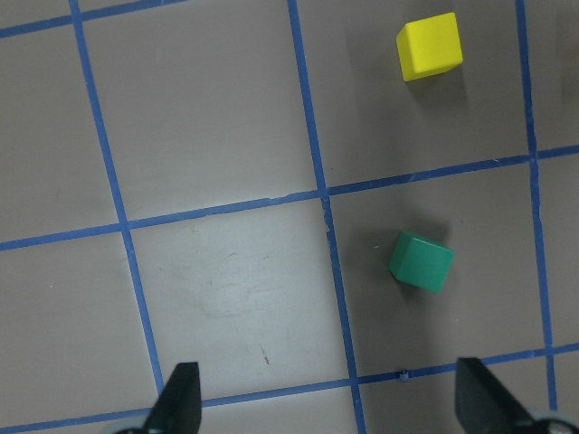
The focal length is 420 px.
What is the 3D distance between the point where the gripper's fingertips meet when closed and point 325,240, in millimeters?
338

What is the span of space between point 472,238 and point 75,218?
1.539ft

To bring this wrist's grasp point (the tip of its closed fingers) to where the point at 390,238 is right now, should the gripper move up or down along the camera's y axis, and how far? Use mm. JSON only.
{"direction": "up", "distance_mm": 35}

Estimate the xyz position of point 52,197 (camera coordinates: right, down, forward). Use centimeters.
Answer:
(-28.3, -2.5, 49.5)

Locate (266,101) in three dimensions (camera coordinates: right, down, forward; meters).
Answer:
(-0.029, -0.132, 0.474)

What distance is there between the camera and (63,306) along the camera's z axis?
20.24 inches

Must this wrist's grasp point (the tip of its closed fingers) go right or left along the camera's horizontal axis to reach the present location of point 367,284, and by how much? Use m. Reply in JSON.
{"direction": "right", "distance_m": 0.078}

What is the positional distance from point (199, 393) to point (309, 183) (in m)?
0.359

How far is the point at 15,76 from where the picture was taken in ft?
1.559

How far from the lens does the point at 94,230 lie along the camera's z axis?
0.499 meters

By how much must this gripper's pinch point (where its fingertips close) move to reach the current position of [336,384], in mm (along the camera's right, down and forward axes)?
(42, 149, 360)

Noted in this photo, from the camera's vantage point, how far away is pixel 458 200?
48.6 centimetres

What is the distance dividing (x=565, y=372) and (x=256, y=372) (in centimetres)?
38.1

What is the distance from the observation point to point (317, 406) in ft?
1.725

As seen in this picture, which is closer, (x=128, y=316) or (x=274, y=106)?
(x=274, y=106)

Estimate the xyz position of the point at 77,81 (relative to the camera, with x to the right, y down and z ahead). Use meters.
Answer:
(-0.243, -0.156, 0.475)

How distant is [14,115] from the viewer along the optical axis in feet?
1.580

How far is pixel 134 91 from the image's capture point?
1.560 feet

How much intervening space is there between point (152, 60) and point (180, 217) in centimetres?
18.0

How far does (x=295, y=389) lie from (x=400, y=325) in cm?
15.2

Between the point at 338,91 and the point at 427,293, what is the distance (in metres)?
0.258

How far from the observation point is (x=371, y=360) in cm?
51.6

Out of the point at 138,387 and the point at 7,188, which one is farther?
the point at 138,387

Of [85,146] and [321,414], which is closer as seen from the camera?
[85,146]

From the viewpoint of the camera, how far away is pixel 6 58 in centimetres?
47.3
